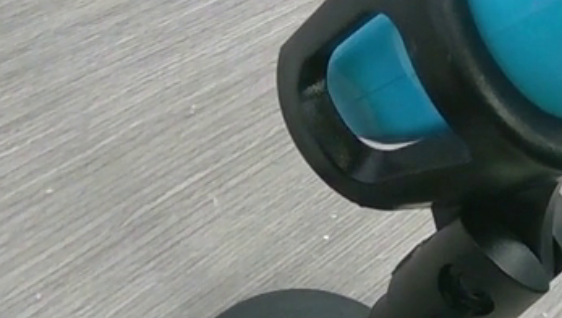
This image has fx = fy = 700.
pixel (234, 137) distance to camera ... 336 mm
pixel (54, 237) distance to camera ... 299 mm
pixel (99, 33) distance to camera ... 354 mm
